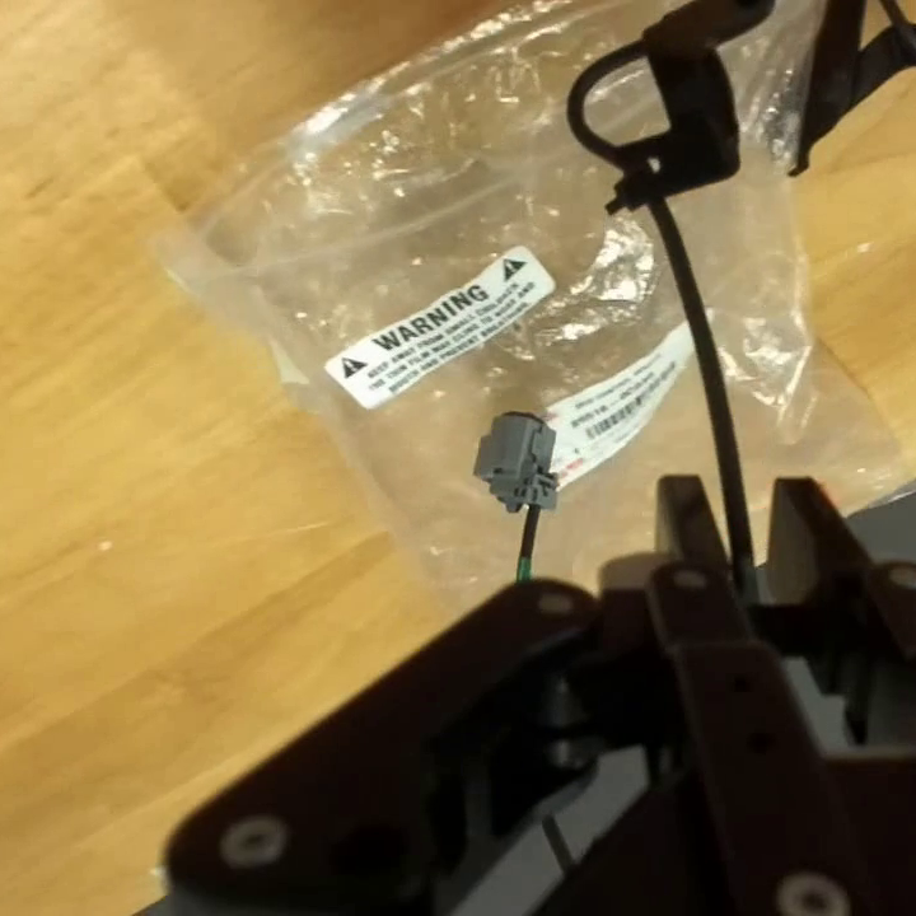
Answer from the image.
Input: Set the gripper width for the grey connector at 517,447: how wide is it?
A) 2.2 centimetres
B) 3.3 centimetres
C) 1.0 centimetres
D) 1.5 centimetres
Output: B) 3.3 centimetres
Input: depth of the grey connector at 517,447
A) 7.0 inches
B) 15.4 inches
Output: B) 15.4 inches
